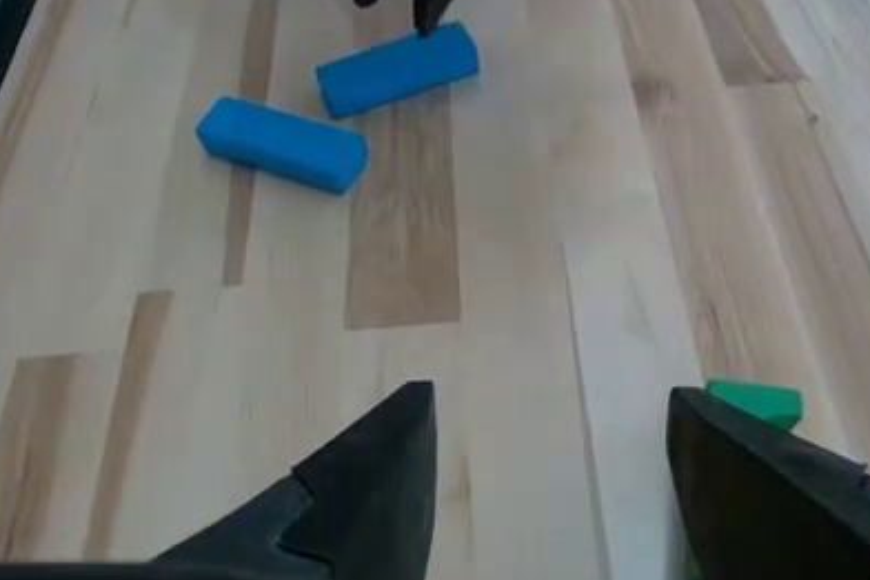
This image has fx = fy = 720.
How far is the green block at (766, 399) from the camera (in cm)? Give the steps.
Physical size ≈ 2.6 cm
Endpoints: (721, 380), (801, 414)
Apparent size = √((801 - 721)² + (414 - 380)²) = 87 px
Depth = focal length × physical size / apparent size = 720 × 2.6 / 87 = 21.5 cm
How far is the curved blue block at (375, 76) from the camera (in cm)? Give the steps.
Physical size ≈ 7.6 cm
Endpoints: (322, 95), (473, 44)
Apparent size = √((473 - 322)² + (95 - 44)²) = 159 px
Depth = focal length × physical size / apparent size = 720 × 7.6 / 159 = 34.4 cm
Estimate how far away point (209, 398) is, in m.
0.268
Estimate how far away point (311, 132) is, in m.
0.318
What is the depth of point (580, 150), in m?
0.324
